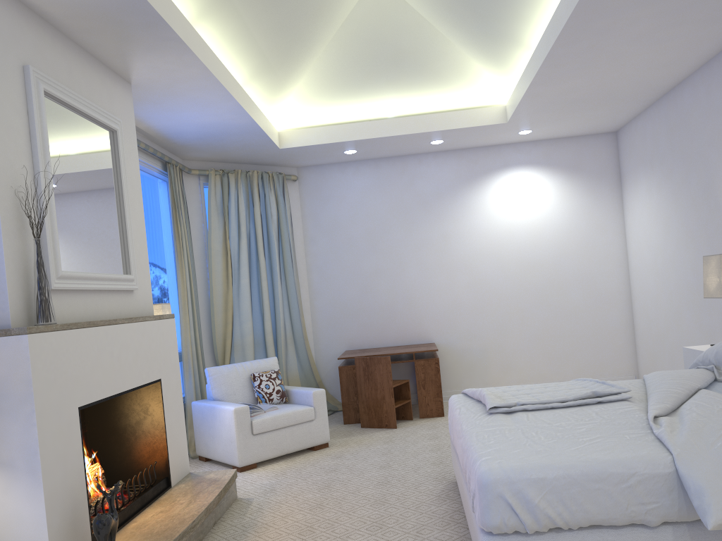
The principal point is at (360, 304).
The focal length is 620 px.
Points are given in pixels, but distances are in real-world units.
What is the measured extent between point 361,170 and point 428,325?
1.70 m

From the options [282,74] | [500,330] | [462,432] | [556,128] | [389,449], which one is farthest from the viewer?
[500,330]

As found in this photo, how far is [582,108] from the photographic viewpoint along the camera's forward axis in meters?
5.13

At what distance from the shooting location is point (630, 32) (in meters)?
3.60

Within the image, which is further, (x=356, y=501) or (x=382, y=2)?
(x=382, y=2)

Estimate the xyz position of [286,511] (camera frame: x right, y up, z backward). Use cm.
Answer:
(-41, -113, -341)

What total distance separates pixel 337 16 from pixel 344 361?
9.86 ft

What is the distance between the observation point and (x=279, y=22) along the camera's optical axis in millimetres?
4139

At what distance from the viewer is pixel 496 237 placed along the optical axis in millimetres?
6215

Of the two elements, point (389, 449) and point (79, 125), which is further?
point (389, 449)

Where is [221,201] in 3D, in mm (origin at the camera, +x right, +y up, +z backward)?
(-1282, 937, -5718)

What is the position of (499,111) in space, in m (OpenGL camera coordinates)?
(1.19, 1.66, -5.37)

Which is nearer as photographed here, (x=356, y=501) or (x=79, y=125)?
(x=79, y=125)

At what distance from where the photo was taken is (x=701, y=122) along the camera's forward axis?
4417 millimetres

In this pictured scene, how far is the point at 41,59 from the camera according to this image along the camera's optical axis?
2.75 meters

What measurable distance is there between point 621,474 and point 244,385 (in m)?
3.26

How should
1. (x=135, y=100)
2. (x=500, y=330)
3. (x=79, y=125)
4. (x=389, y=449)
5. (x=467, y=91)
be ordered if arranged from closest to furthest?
(x=79, y=125) → (x=135, y=100) → (x=389, y=449) → (x=467, y=91) → (x=500, y=330)

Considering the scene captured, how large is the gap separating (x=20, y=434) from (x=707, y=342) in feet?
14.7

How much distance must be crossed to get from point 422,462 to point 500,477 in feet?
6.84

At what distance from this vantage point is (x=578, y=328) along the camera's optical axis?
20.2ft

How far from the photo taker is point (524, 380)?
6222 millimetres

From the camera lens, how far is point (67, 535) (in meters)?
2.43

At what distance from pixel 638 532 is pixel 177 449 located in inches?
98.2
